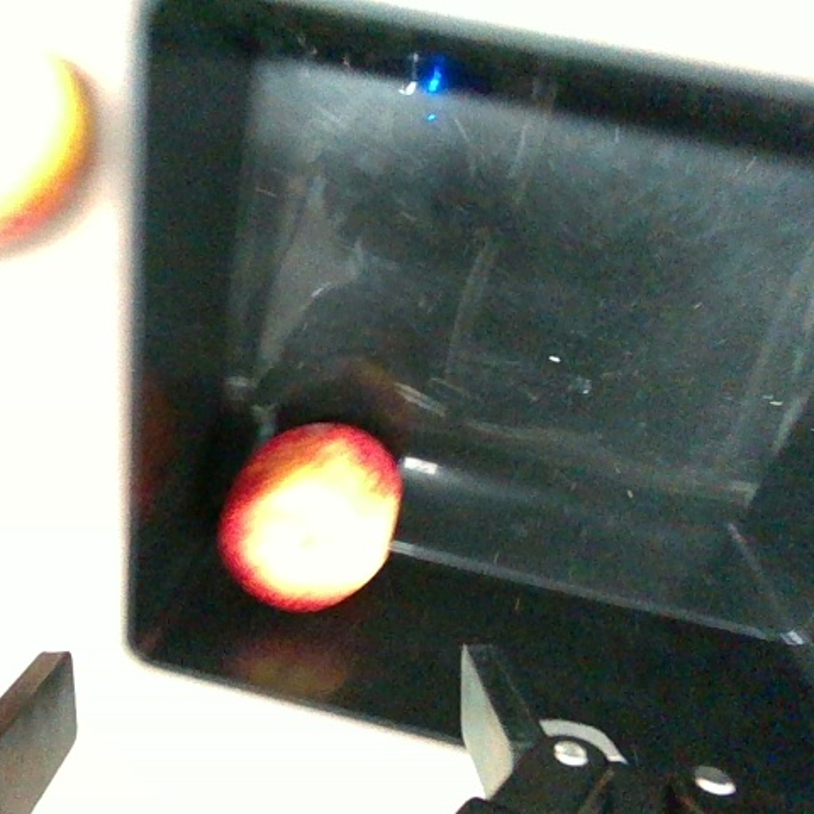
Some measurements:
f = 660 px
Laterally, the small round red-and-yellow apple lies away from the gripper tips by 8 mm to the right.
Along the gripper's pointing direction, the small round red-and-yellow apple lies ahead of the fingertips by 103 mm.
